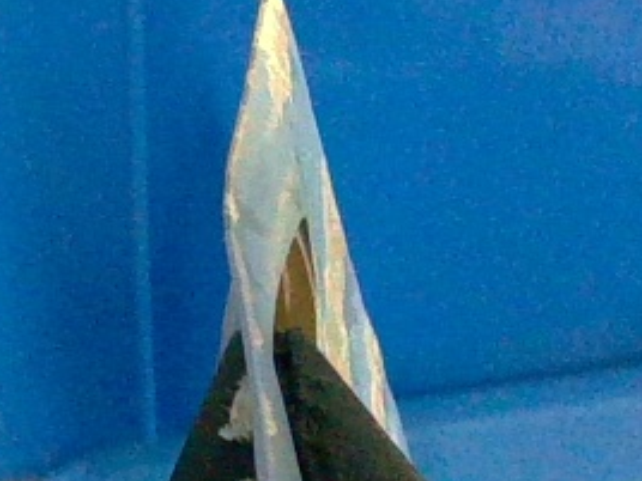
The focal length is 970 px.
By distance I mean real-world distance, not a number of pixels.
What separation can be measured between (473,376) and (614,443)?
0.147 ft

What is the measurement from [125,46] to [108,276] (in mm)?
62

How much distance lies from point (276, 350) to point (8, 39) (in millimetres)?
138

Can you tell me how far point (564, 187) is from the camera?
0.29 m

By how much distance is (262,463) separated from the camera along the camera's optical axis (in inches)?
3.08

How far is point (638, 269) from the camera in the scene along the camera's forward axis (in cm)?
31.4

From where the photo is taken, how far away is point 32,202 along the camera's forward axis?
0.745 feet

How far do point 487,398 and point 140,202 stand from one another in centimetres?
13.3

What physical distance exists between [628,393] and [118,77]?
0.19 m

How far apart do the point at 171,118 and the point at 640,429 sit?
179 mm

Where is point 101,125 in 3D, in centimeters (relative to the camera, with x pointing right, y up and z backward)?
(-5.1, 2.7, -22.3)

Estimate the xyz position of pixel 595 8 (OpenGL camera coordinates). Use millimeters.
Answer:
(70, 60, -257)

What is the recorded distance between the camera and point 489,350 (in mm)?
312

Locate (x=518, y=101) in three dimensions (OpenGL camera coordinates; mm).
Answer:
(52, 38, -266)

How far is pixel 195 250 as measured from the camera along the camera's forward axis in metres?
0.25

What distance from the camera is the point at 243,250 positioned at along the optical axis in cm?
9.4

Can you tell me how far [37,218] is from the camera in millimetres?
230

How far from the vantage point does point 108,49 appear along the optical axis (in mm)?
214
